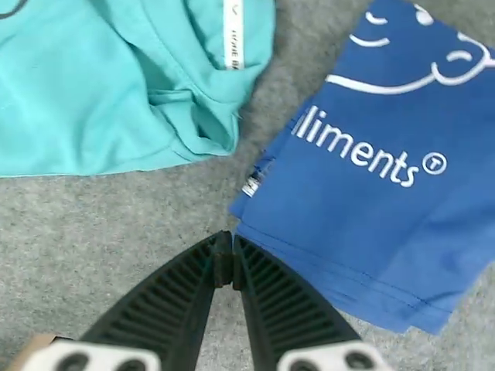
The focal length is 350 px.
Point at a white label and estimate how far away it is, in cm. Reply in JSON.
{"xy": [233, 35], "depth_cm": 19.0}
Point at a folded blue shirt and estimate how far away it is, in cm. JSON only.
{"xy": [387, 178], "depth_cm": 20.3}
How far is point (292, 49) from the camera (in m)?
0.212
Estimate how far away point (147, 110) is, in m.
0.189
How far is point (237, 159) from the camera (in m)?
0.231
